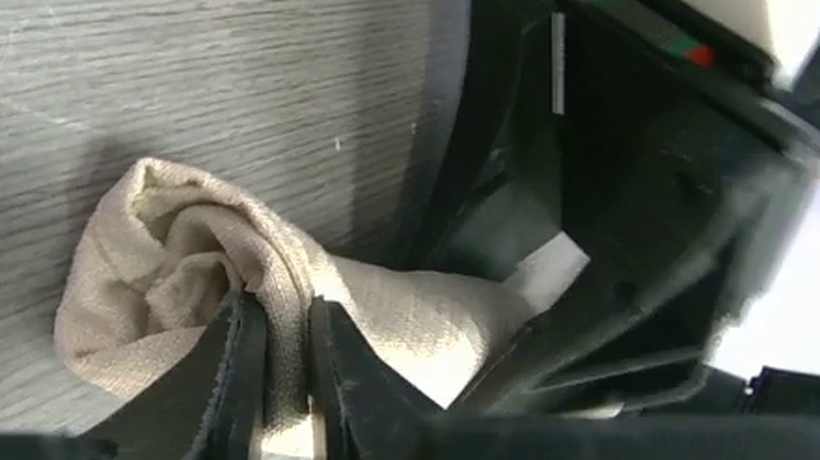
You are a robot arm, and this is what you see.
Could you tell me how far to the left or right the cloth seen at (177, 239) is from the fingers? 0.021 meters left
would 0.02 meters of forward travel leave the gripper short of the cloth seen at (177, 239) no
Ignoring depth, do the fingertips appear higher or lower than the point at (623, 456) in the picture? higher
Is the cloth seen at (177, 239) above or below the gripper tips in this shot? above
